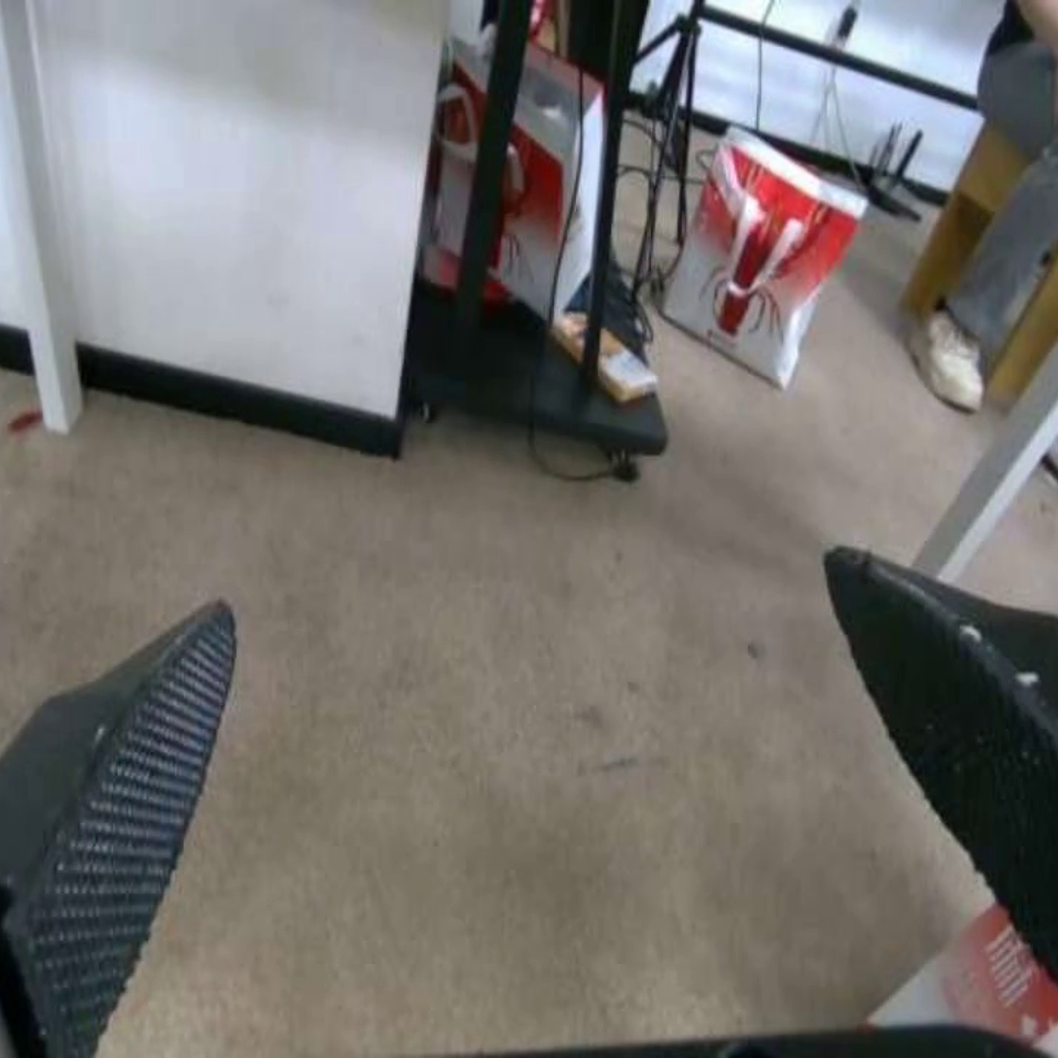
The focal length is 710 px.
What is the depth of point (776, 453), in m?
1.319
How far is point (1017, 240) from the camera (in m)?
1.543
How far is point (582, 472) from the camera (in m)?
1.127
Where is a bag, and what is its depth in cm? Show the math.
Location: (772, 225)
Edge pixels: (690, 228), (821, 285)
Apparent size = √((821 - 690)² + (285 - 228)²) = 143 px
Actual size ≈ 26.8 cm
Distance = focal length × actual size / apparent size = 710 × 26.8 / 143 = 133.1 cm
